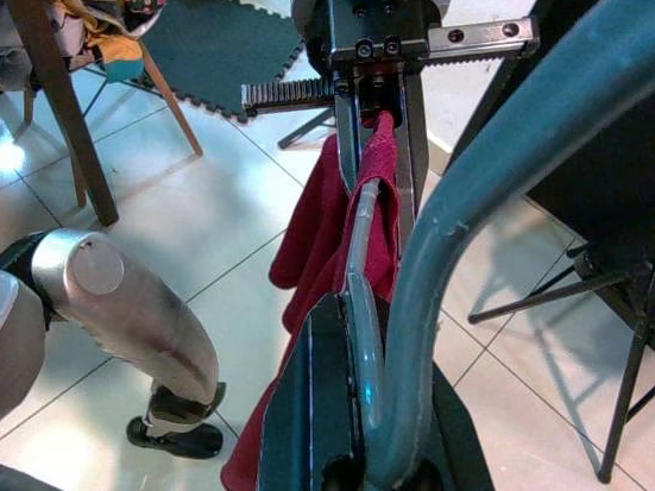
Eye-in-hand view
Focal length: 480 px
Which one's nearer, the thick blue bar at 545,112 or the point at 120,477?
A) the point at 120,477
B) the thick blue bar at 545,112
B
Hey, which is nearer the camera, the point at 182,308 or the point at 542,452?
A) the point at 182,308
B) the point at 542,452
A
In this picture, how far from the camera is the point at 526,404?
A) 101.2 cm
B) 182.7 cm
A
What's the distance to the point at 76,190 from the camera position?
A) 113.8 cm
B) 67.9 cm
A
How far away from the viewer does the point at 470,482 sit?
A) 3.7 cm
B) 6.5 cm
B
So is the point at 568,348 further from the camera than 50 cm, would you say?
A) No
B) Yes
B
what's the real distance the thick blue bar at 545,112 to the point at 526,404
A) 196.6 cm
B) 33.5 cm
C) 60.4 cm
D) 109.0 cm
D
